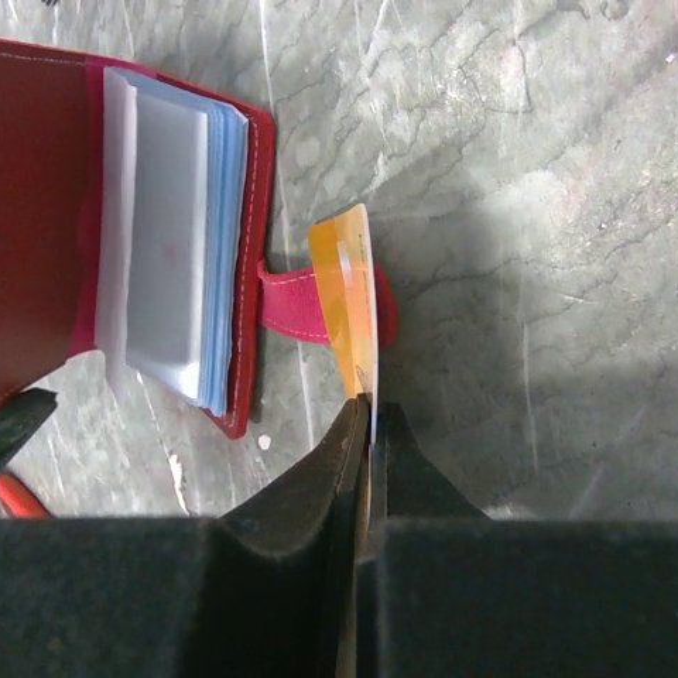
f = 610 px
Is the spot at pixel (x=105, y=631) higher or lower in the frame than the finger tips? lower
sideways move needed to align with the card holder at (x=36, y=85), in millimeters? 91 to the left
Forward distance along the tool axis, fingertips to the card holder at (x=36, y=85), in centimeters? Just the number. 7.1
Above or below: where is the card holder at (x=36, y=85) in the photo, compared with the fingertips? above
